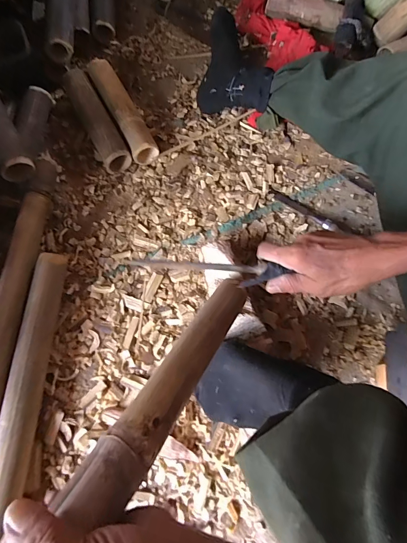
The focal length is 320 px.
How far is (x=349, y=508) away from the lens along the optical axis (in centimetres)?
17.0

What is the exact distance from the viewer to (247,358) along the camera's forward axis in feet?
1.582

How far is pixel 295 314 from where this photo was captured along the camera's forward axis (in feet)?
1.907

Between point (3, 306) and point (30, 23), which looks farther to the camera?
point (30, 23)

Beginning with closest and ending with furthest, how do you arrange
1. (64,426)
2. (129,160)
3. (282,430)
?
(282,430) → (64,426) → (129,160)

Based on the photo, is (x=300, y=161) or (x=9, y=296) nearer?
(x=9, y=296)

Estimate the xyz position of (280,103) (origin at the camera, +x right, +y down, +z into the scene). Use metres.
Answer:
(0.140, -0.308, 0.529)

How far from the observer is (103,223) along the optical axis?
0.623 metres

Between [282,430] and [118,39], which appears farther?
[118,39]

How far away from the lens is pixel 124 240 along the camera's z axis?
0.616 m

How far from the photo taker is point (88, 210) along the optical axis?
24.46 inches

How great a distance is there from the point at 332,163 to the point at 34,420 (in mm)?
696

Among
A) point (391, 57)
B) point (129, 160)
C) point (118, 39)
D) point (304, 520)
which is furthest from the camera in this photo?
point (118, 39)

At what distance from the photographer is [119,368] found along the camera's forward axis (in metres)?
0.570

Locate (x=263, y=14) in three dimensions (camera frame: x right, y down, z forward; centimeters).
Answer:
(14.4, -62.5, 66.9)

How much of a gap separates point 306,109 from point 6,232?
614mm

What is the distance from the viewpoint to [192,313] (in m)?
0.586

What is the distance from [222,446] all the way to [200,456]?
0.116 ft

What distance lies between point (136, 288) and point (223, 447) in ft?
0.947

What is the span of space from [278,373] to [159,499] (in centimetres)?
26.6

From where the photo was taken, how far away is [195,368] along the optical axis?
1.266 ft

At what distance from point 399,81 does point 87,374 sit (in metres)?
0.672

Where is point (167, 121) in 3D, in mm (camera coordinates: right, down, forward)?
(-81, -336, 653)
